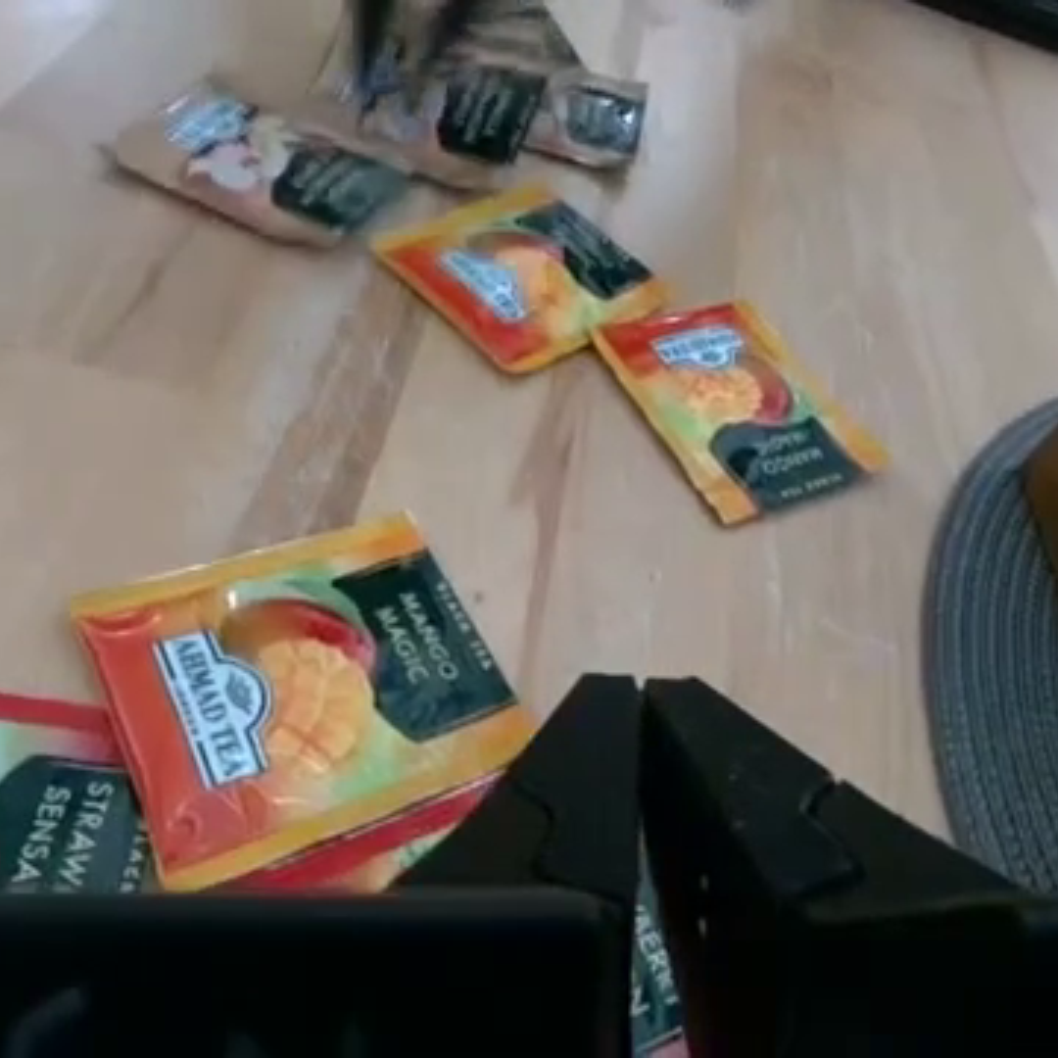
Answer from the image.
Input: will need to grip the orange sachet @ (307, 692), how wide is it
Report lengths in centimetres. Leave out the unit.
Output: 7.4
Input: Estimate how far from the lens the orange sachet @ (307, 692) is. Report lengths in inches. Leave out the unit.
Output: 7.4
